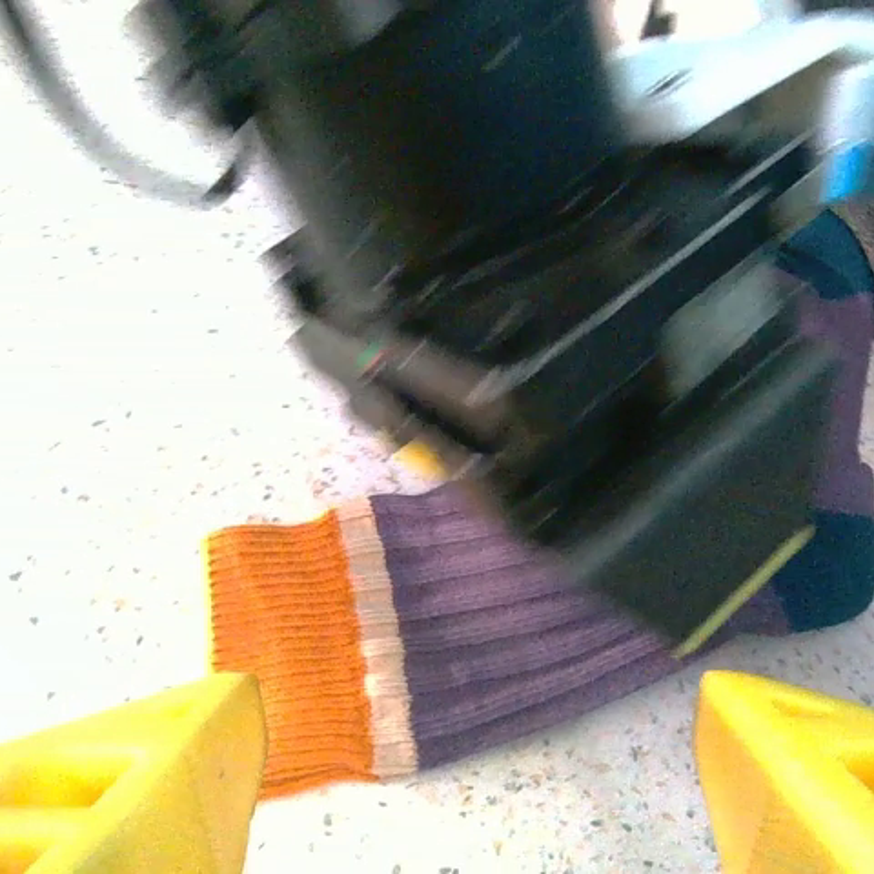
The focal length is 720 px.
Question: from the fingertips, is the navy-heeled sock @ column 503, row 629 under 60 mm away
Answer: No.

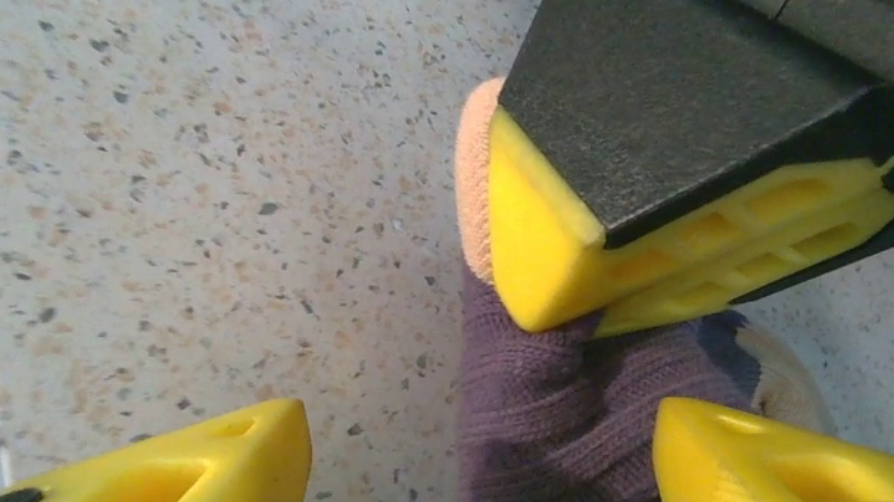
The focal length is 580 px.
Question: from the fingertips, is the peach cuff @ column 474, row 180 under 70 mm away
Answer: Yes.

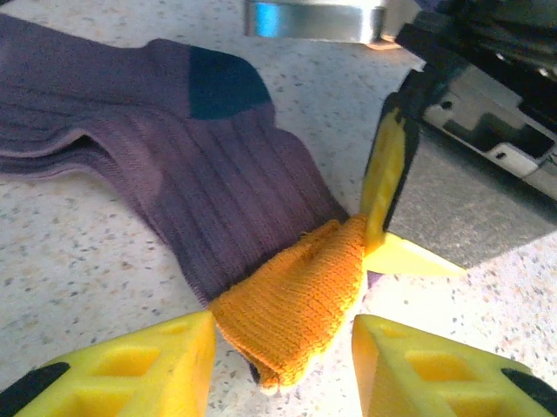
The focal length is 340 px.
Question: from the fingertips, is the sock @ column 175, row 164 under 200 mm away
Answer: Yes.

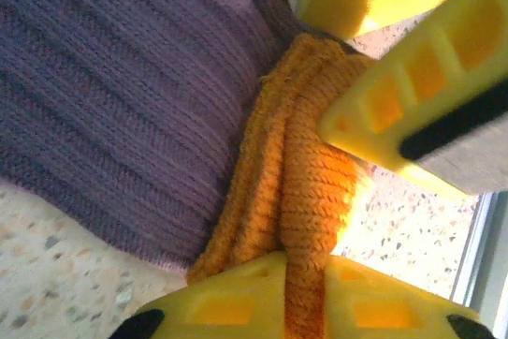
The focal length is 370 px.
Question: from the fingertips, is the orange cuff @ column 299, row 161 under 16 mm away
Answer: No.

